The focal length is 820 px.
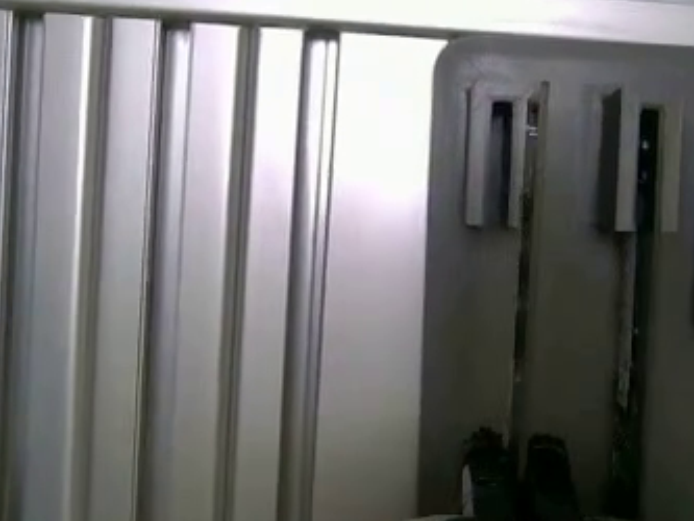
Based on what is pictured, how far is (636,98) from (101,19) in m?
0.144

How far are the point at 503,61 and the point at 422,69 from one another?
2.2 cm

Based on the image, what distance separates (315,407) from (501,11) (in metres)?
0.120

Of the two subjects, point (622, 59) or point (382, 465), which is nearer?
point (622, 59)

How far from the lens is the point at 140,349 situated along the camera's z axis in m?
0.235

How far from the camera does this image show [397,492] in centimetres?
22.8

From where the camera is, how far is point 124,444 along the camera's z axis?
237 mm

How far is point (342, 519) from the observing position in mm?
231

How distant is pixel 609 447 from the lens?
21.4 cm

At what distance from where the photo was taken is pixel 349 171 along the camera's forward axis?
22.4 centimetres

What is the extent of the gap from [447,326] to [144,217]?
0.088m

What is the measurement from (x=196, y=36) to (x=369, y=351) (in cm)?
9.8

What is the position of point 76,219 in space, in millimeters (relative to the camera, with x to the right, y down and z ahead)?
(-73, -11, 233)

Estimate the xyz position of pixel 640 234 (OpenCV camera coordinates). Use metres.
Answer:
(0.076, -0.007, 0.206)

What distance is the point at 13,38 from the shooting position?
0.760 ft

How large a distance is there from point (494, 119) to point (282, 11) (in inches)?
2.64

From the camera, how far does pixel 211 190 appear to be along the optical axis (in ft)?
0.754

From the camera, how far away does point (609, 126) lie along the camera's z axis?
0.198 meters

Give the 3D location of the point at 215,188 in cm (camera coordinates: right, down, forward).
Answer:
(-3.5, -2.0, 23.0)

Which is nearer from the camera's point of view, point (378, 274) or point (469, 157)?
point (469, 157)

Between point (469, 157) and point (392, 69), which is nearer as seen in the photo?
point (469, 157)
